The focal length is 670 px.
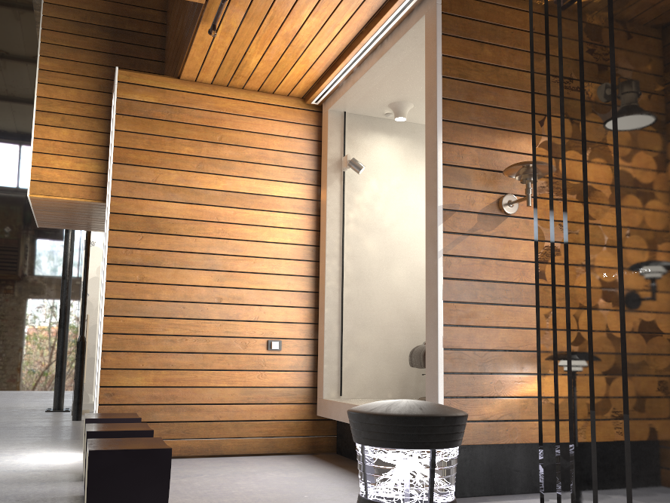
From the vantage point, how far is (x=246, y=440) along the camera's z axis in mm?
5308

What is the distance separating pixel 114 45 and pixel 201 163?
78.1 inches

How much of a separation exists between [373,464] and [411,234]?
4.59 m

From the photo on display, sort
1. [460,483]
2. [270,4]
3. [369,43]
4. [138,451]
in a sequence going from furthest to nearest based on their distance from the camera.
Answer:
1. [369,43]
2. [270,4]
3. [460,483]
4. [138,451]

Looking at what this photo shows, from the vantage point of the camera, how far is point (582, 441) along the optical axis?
123 centimetres

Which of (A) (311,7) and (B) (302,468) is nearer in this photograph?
(A) (311,7)

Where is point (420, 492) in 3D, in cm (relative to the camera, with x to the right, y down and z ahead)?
(18, 50, 137)

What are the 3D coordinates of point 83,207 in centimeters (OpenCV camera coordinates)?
(-246, -43, 650)

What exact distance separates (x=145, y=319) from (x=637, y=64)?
451 centimetres

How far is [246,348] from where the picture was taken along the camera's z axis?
17.8 feet

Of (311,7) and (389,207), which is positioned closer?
(311,7)

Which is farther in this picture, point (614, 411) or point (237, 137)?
point (237, 137)

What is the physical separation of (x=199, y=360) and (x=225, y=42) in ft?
7.98

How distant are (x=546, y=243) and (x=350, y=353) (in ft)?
14.0

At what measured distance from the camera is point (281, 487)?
4048mm

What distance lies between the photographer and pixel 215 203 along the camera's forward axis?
550 cm

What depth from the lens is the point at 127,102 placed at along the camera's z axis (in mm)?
5366

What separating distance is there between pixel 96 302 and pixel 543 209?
841cm

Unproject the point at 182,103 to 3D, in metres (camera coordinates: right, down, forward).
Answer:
(-1.26, -1.22, 5.53)

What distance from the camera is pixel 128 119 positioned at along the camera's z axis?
535 centimetres

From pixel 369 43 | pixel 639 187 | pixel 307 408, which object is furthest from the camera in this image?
pixel 307 408

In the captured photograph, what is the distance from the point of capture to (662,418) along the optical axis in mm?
1131

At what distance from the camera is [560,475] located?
125 cm
